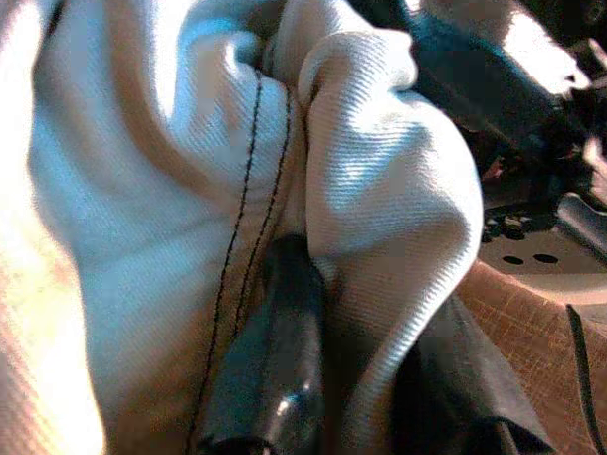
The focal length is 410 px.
[request] What depth would a depth sensor at the camera report for point (148,343)?
[reply] Approximately 0.085 metres.
[request] Find the depth of point (311,261).
[reply] Approximately 0.080 metres.
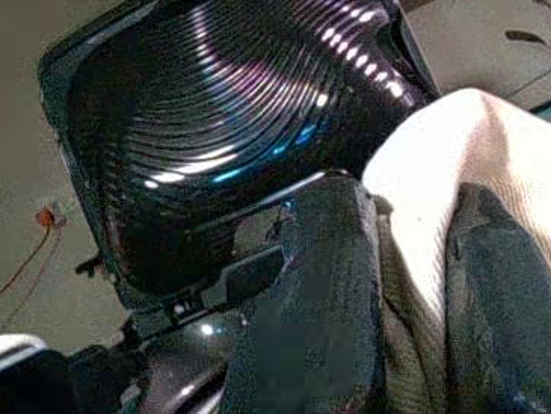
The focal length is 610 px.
[request] What depth would a depth sensor at the camera report for point (480,221)?
[reply] Approximately 0.079 metres.
[request] Find the depth of point (302,203).
[reply] Approximately 0.082 metres.
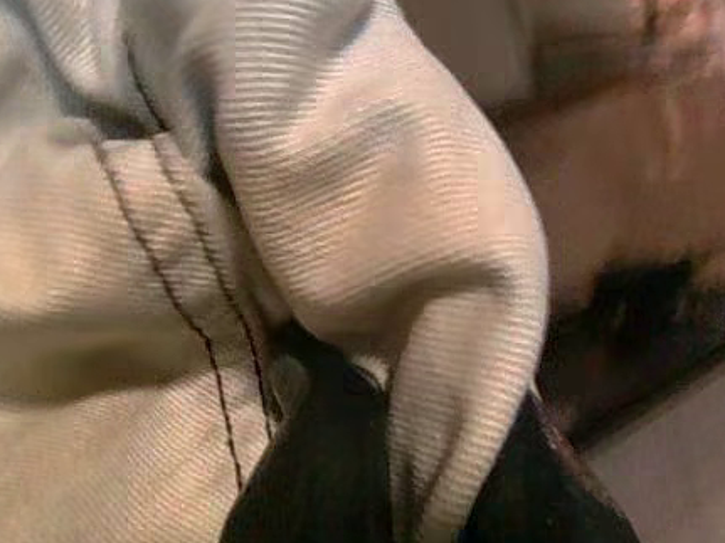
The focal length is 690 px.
[request] What depth would a depth sensor at the camera report for point (98,51)?
[reply] Approximately 0.099 metres.
[request] Find the depth of point (232,253).
[reply] Approximately 0.090 metres.
